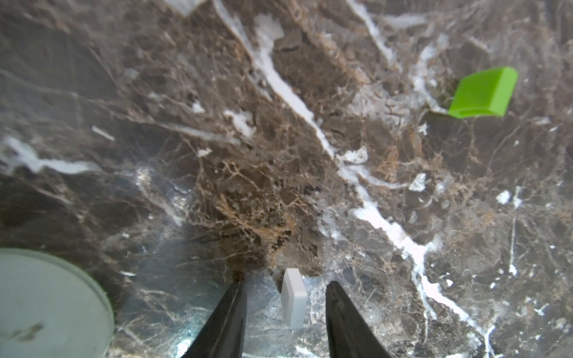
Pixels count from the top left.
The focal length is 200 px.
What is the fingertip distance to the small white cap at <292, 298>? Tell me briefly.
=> It's 12 mm.
